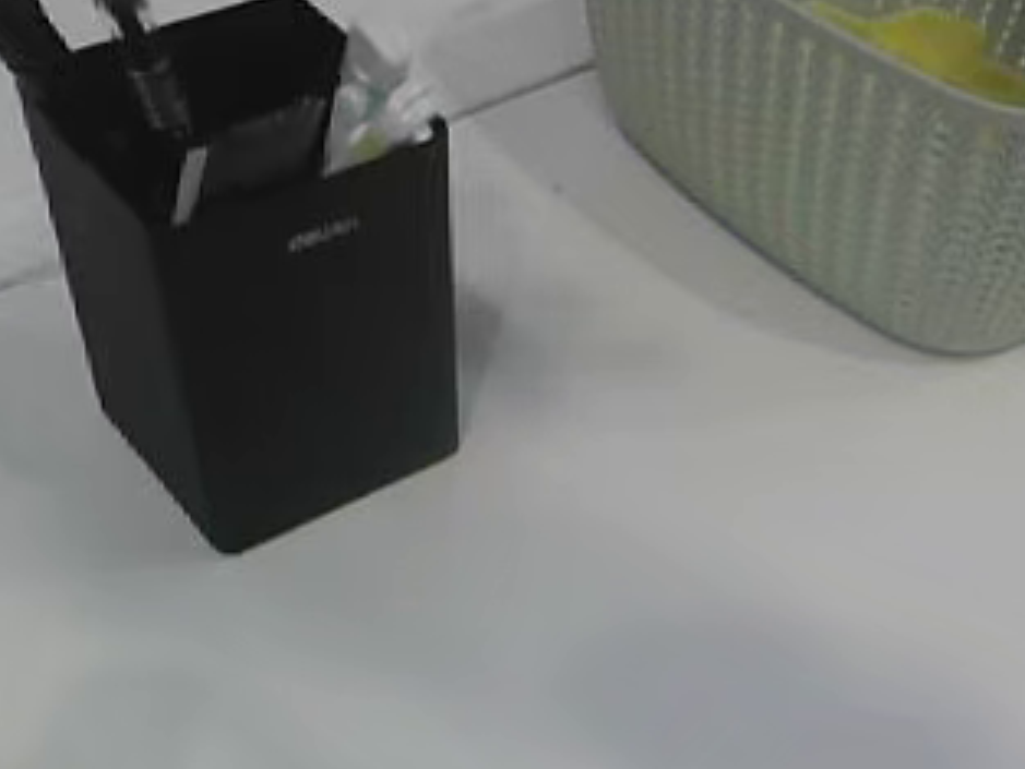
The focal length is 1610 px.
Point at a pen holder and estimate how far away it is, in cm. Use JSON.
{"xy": [270, 338], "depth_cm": 37.9}
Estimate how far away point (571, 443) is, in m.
0.456
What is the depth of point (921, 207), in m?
0.439
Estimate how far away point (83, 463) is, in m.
0.442
